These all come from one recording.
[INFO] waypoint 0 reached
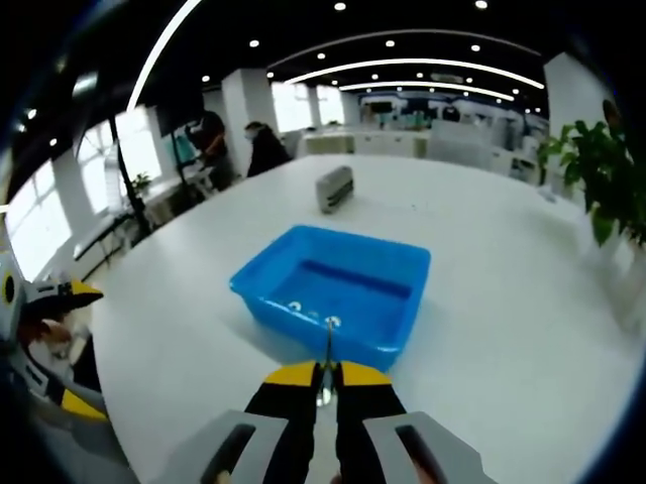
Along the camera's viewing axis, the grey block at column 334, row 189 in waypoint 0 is 400 millimetres out.
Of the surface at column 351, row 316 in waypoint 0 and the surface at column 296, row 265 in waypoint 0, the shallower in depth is the surface at column 351, row 316 in waypoint 0.
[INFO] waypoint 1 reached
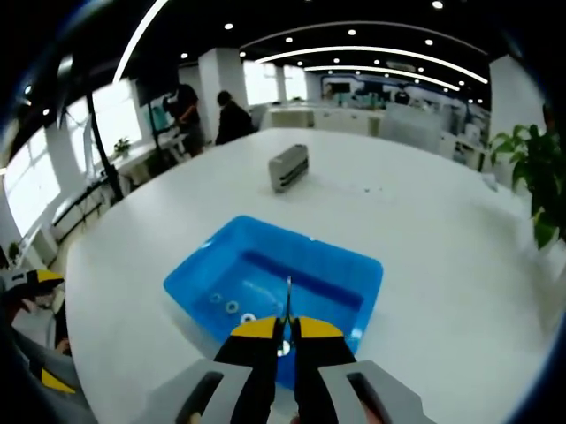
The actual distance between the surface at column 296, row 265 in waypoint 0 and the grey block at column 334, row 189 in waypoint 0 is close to 196 millimetres.
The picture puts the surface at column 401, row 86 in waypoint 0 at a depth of 3871 millimetres.
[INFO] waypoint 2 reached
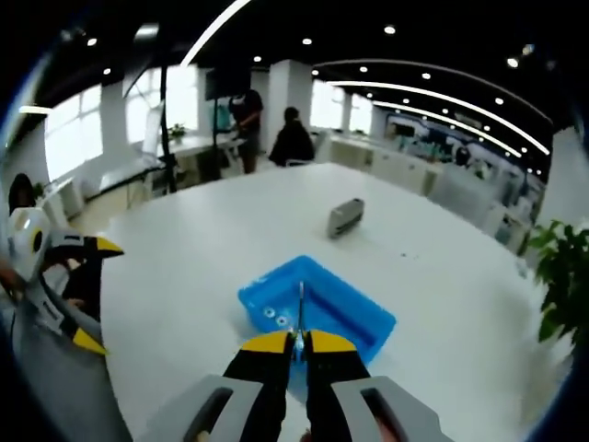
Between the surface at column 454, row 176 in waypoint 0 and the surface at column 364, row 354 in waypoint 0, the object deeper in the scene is the surface at column 454, row 176 in waypoint 0.
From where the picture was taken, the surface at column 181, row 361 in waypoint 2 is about 177 millimetres away.
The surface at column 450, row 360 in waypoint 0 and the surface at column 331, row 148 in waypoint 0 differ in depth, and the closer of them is the surface at column 450, row 360 in waypoint 0.
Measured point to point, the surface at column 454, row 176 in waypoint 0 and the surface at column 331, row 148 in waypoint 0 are 2925 millimetres apart.
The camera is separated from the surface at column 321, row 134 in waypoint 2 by 2024 millimetres.
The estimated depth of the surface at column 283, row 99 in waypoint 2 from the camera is 3072 millimetres.
